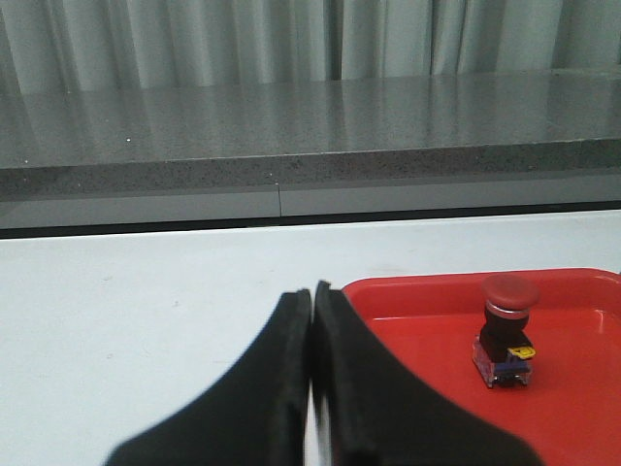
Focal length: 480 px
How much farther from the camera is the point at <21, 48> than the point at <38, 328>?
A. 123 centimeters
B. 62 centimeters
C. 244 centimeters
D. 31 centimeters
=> B. 62 centimeters
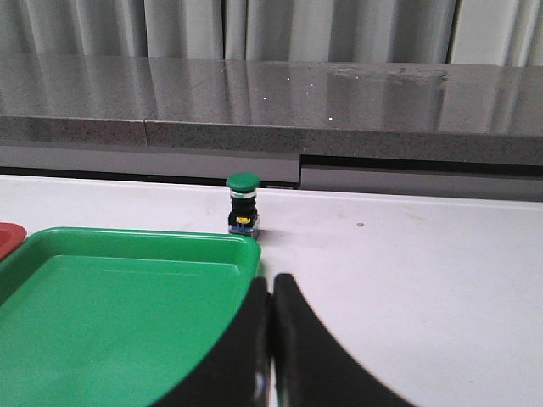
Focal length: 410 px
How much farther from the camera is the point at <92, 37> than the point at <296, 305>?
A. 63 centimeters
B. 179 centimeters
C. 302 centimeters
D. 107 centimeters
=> D. 107 centimeters
